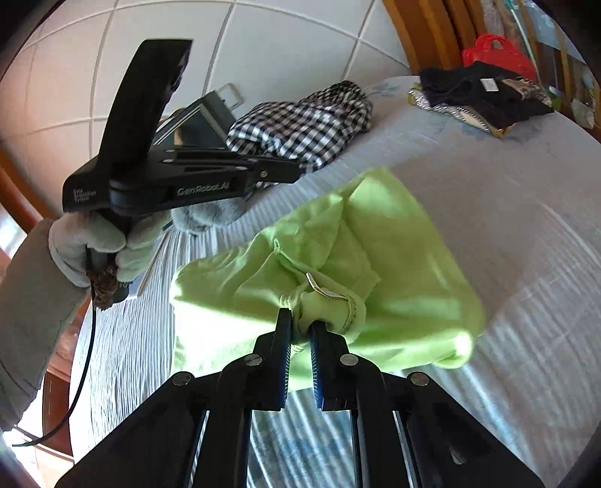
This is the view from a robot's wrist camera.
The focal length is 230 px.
what is distance of the green garment at (394, 240) to the camera
Give it in meters. Round it. Leave out the unit. 0.18
what is distance of the point at (398, 353) to the camera
Give it in meters. Round it. Leave out the unit. 0.12
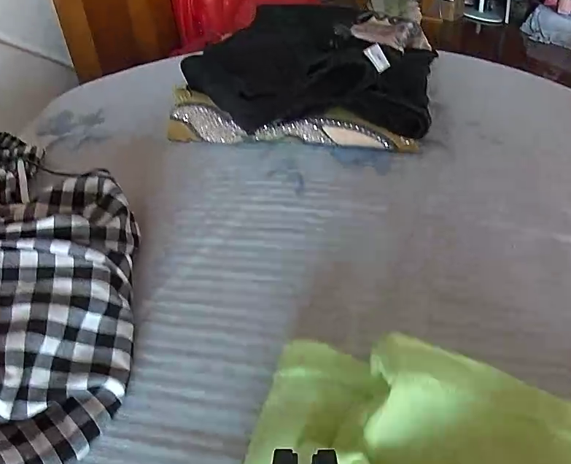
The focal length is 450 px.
what is distance of the sequinned cloth at (221, 124) to the camera
Give it in meters. Round it. Leave out the unit. 0.36
what is distance of the point at (17, 384) to the camera
Give it in meters. Round it. Leave out the unit. 0.17
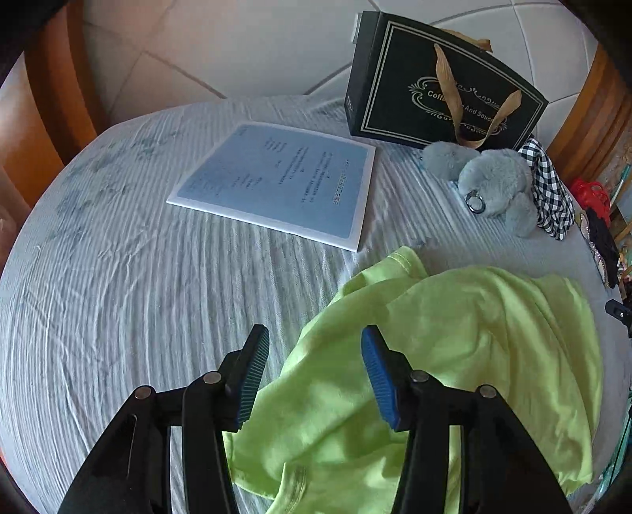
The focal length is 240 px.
what is distance of the dark gift bag at (442, 79) to the camera
Give it in meters. Round it. Leave out the unit. 0.18
what is distance of the lime-green T-shirt at (454, 356) to the camera
Give it in meters. Round it. Leave out the unit. 0.14
